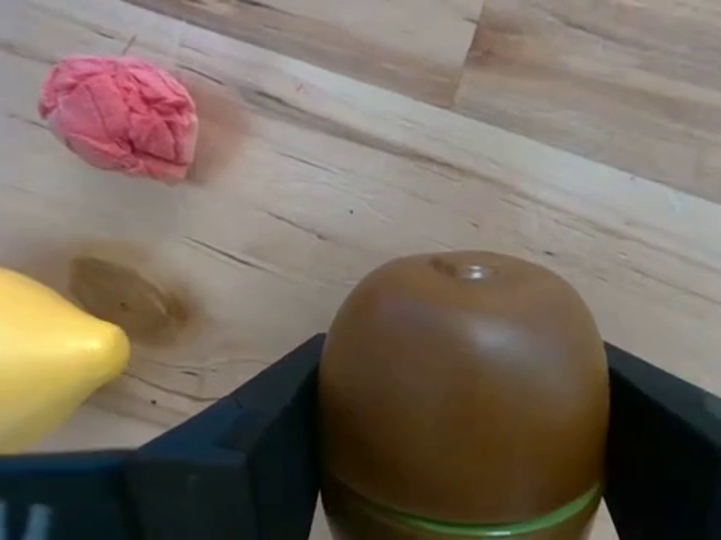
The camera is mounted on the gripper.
Q: Let me know the depth of the spot at pixel (170,303). (in cm) A rough figure will do. Leave out the unit.
A: 12
Q: Camera-to-spot at pixel (317,210) range in cm? A rough figure will do. Leave out the unit.
A: 11
Q: Report the depth value at the spot at pixel (639,54). (in cm) A rough figure will do. Leave out the unit.
A: 9
Q: Camera-to-spot at pixel (314,116) range in cm? A rough figure will do. Leave out the unit.
A: 11
Q: Find the distance between the spot at pixel (672,261) and the camera. (in cm) A rough figure will do. Leave out the unit.
A: 10
